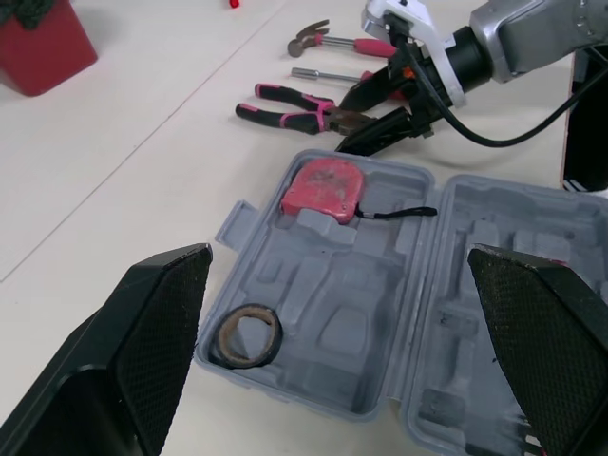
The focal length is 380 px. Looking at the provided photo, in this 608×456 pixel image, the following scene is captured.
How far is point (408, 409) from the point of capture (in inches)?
7.78

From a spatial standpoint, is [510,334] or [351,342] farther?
[351,342]

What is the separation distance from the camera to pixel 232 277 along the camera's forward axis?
0.265m

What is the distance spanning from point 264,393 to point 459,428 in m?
0.113

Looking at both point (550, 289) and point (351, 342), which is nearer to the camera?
point (550, 289)

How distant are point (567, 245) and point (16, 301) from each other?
0.415 m

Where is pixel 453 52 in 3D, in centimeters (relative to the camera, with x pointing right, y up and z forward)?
(11.2, 13.2, 28.1)

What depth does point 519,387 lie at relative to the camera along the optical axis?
3.09 inches

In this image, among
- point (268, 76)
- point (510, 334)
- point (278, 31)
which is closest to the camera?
point (510, 334)

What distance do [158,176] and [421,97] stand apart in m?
0.254

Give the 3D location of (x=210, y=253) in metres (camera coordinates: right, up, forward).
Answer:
(-0.026, -0.007, 0.103)

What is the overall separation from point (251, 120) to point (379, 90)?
13.6 cm

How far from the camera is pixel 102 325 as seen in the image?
0.061 m

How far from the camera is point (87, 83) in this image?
1.658 ft

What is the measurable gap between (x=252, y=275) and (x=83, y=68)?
1.433ft

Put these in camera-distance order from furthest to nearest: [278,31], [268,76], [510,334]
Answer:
[278,31] > [268,76] > [510,334]

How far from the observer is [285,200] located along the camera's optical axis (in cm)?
30.3

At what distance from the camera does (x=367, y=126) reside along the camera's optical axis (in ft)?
1.072

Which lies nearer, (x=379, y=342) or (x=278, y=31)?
(x=379, y=342)

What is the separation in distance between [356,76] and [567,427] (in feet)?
1.406

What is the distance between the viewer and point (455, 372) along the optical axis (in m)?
0.218

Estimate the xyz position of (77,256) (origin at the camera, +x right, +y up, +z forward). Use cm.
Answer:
(-19.5, -2.6, 31.5)

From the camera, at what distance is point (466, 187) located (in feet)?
0.943
